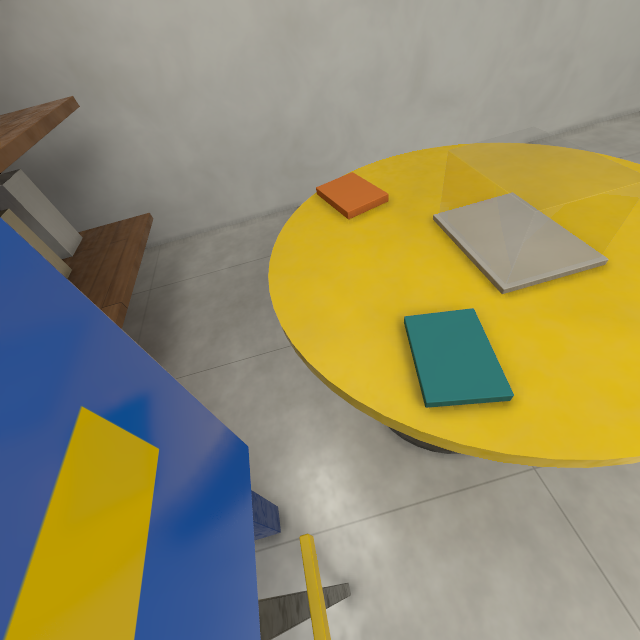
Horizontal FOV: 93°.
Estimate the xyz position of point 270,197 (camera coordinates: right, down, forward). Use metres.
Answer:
(-0.383, -0.948, 2.338)

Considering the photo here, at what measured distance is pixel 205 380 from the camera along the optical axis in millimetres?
1499

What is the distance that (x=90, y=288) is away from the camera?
1.314 meters

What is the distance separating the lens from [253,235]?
2.275m

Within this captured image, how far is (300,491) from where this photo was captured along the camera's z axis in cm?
111.0

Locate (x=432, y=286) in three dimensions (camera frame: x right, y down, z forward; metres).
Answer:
(0.242, -0.072, 0.650)

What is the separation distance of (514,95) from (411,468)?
265.4 centimetres

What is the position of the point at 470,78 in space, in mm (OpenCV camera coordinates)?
(1020, -1637, 2048)

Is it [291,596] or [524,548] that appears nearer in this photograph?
[291,596]

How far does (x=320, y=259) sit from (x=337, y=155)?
1.795m

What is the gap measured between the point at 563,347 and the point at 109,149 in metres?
2.482

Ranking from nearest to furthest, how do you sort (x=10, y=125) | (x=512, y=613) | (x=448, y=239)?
(x=448, y=239) → (x=512, y=613) → (x=10, y=125)

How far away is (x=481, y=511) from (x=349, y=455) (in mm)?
460

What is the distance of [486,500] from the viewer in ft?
3.278

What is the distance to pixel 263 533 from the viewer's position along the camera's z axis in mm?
979

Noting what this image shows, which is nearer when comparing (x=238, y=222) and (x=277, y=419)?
(x=277, y=419)

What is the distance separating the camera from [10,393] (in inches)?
3.45

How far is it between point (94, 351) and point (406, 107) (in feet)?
8.395

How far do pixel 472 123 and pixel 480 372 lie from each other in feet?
8.290

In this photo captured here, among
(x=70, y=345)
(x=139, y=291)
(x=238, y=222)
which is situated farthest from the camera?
(x=238, y=222)

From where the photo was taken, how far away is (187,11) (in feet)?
5.076

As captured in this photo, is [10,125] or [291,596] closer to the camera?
[291,596]

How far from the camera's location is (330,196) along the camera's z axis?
3.022ft
